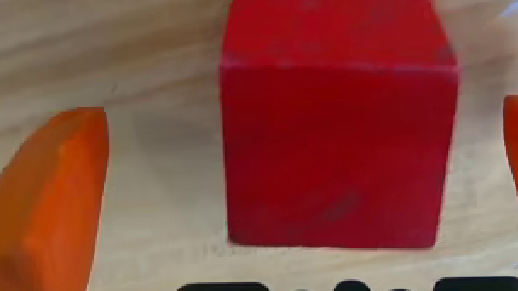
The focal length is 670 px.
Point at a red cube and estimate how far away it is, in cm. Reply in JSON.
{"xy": [338, 111], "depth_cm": 11.1}
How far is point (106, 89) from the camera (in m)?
0.159
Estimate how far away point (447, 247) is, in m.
0.180
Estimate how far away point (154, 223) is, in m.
0.180
